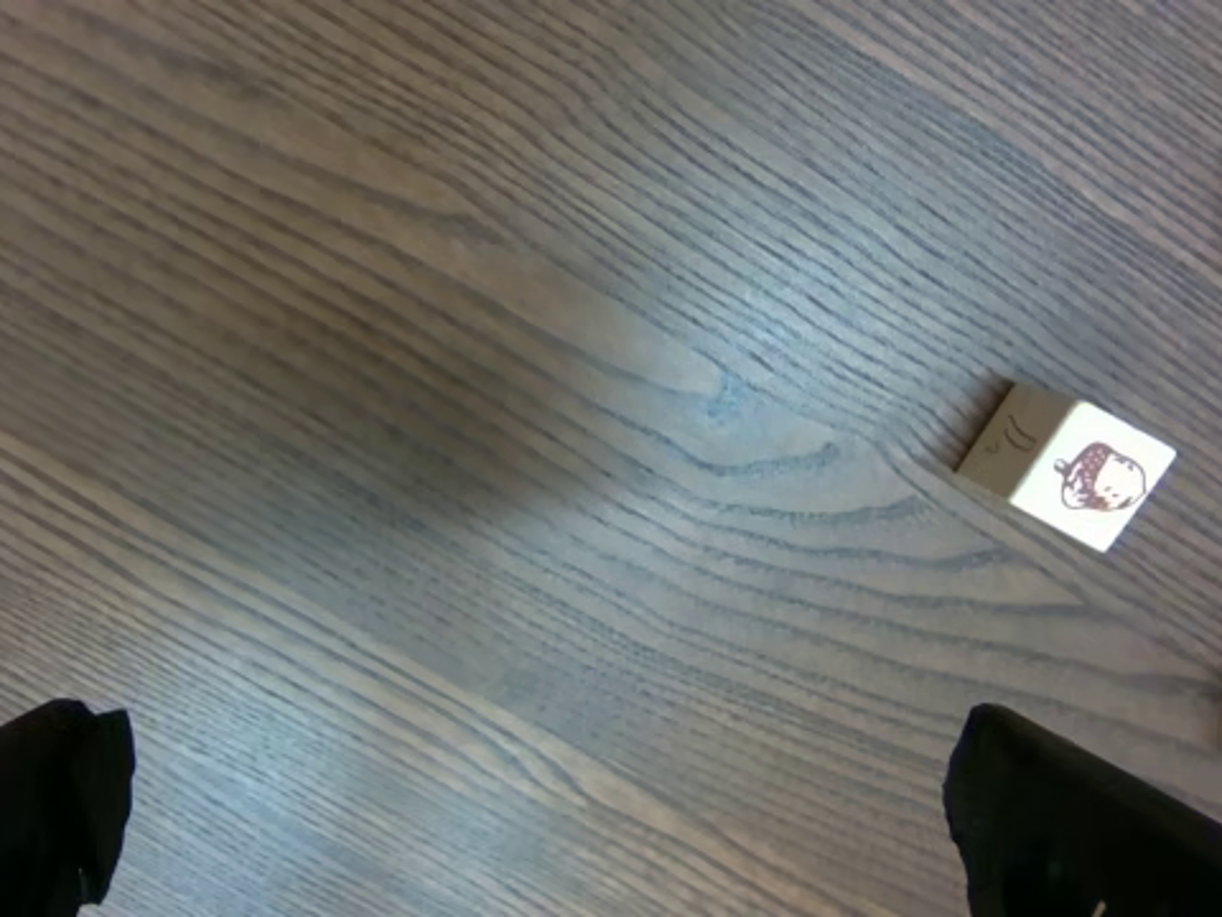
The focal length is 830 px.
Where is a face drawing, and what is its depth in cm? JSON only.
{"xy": [1106, 485], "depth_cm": 20.6}
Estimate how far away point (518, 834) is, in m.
0.268
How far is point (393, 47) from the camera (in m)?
0.213
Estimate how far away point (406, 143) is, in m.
0.219
